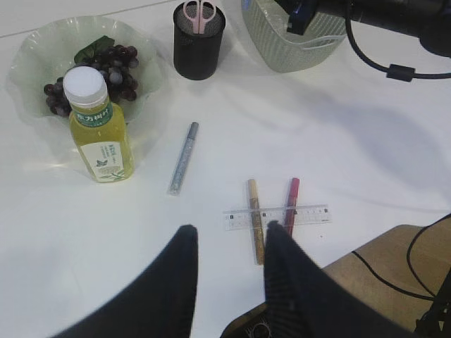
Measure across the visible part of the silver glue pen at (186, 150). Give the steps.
Real size: about 12.9 cm
Edges: (172, 195), (196, 122)
Size in pixels = sqrt((196 - 172)^2 + (195 - 122)^2) = 77 px
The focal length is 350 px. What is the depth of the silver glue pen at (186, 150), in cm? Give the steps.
Depth = focal length * real size / size in pixels = 350 * 12.9 / 77 = 58.6 cm
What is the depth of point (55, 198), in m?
0.494
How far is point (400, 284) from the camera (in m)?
1.263
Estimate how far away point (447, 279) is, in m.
0.562
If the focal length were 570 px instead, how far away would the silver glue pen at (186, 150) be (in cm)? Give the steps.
Depth = focal length * real size / size in pixels = 570 * 12.9 / 77 = 95.5 cm
